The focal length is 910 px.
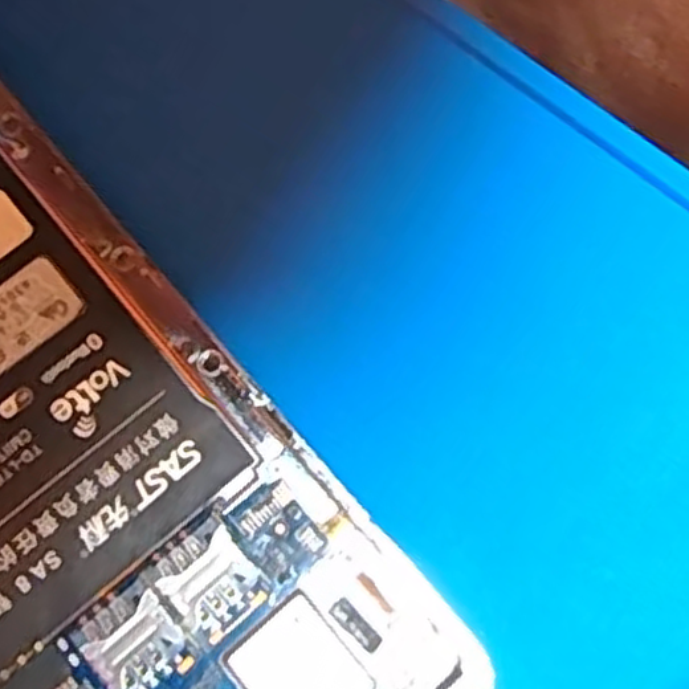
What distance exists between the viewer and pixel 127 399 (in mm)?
144

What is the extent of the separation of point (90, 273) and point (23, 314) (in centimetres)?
1.3

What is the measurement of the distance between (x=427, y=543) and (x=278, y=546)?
2.6 centimetres

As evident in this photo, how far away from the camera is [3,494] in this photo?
0.453 ft

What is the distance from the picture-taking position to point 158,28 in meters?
0.172

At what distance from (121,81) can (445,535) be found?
0.101 metres

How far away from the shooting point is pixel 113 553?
138 mm

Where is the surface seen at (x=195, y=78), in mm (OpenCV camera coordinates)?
(-29, -51, 171)

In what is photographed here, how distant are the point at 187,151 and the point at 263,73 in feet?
0.073

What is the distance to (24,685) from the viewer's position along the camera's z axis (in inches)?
5.13

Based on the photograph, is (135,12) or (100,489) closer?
(100,489)

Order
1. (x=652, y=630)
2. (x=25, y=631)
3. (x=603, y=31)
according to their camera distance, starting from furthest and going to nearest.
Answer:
1. (x=603, y=31)
2. (x=652, y=630)
3. (x=25, y=631)

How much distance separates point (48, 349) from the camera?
144 millimetres

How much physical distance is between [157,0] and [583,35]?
163 millimetres

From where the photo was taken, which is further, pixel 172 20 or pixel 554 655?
pixel 172 20

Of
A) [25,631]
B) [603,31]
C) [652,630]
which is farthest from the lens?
[603,31]

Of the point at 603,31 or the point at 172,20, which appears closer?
the point at 172,20

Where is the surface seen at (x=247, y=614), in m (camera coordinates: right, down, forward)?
(-0.015, 0.039, 0.137)

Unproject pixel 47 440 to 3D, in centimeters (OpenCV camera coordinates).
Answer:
(-4.7, 1.5, 14.1)

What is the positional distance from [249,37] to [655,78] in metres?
0.139

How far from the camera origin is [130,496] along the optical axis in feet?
0.463

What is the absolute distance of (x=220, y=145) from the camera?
16.7 centimetres

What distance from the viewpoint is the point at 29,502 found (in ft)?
0.454
